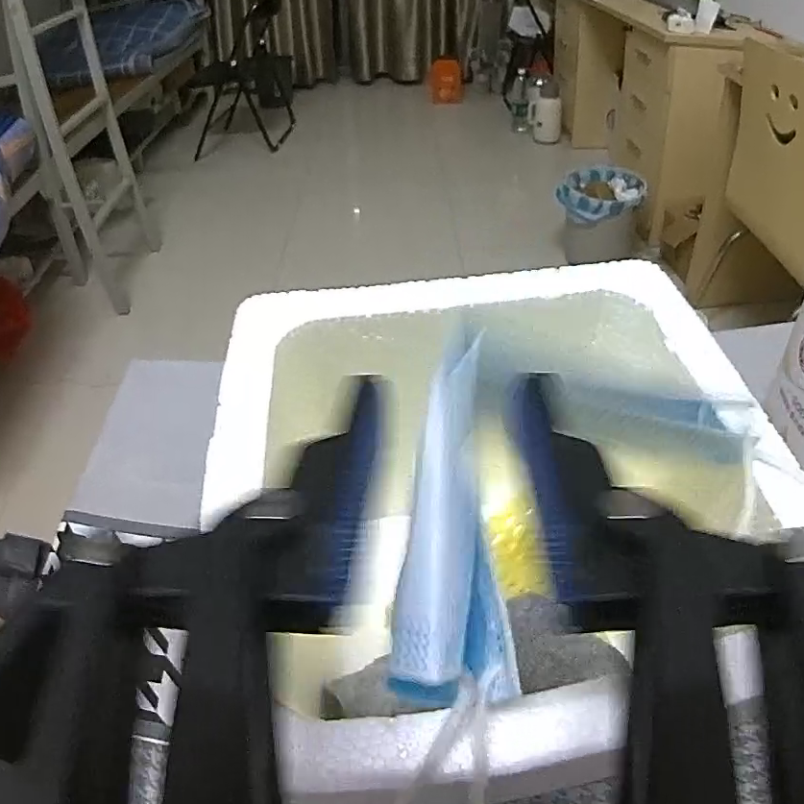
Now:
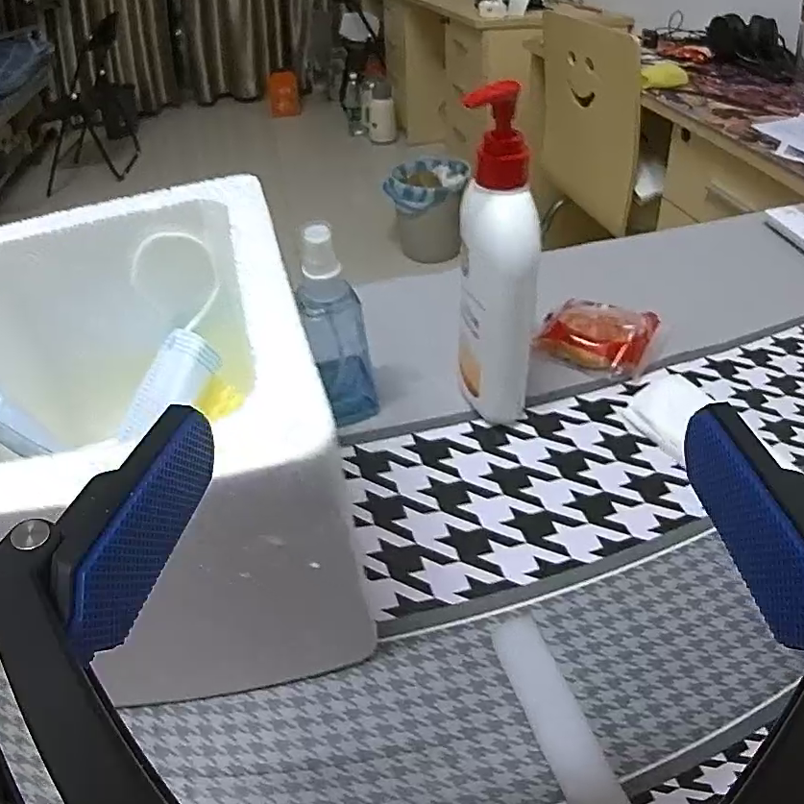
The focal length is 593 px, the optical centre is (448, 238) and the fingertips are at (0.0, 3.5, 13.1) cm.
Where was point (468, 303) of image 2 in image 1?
[800, 399]
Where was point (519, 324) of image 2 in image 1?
out of view
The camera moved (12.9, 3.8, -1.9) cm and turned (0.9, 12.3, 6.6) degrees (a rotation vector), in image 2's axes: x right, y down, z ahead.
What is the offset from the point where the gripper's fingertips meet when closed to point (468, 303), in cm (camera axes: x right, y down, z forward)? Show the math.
Same point in image 1: (800, 399)
Lens distortion: too large to triangulate
Estimated depth ≈ 32.6 cm
Right of the camera = (x − centre x) × depth / focal length = (468 − 448) × 32.6 / 593 = 1.1 cm
Down from the camera = (y − centre y) × depth / focal length = (303 − 238) × 32.6 / 593 = 3.6 cm
Offset = (right, down, depth) − fingertips = (1.1, 3.6, 32.6) − (0.0, 3.5, 13.1) = (1.1, 0.1, 19.5) cm
Between the fingers? no
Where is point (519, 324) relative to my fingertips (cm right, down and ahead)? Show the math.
Same point in image 1: out of view, so can't triangulate
Estimated depth ≈ 31.1 cm
Right of the camera = (x − centre x) × depth / focal length = (519 − 448) × 31.1 / 593 = 3.7 cm
Down from the camera = (y − centre y) × depth / focal length = (324 − 238) × 31.1 / 593 = 4.5 cm
Offset = (right, down, depth) − fingertips = (3.7, 4.5, 31.1) − (0.0, 3.5, 13.1) = (3.7, 1.0, 18.0) cm
Between the fingers? no
